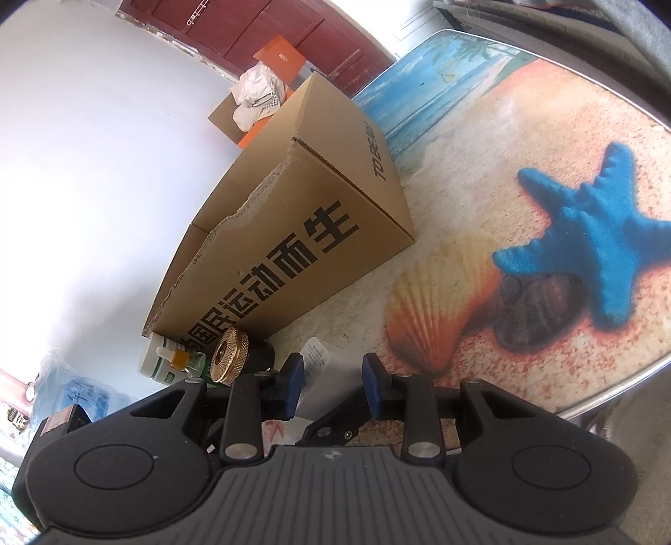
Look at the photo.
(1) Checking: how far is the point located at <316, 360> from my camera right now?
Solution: 137mm.
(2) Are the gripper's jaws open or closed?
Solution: The gripper's jaws are open.
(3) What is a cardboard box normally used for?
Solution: It is used for packing, storing or shipping things.
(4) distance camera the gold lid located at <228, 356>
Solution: It's about 260mm away.
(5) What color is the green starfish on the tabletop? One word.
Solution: Blue
